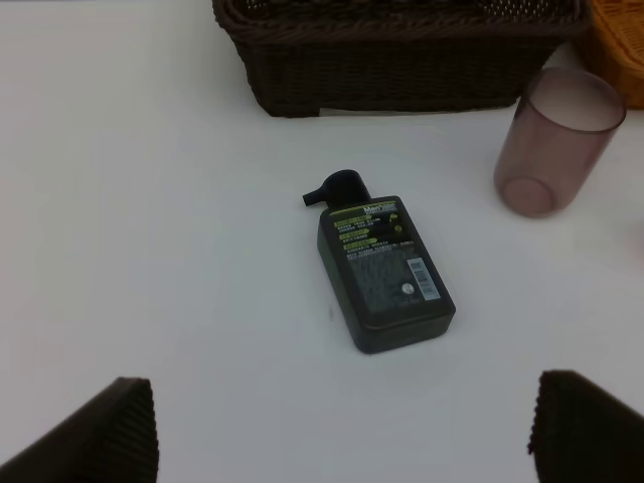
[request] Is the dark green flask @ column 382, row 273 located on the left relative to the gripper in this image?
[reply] No.
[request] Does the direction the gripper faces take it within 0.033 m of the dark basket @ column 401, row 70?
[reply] No.
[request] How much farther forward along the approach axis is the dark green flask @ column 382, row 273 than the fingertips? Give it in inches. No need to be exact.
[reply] 10 in.
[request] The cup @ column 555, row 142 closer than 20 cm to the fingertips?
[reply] No.
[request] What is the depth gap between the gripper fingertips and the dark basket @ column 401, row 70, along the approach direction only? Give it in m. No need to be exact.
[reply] 0.41 m.
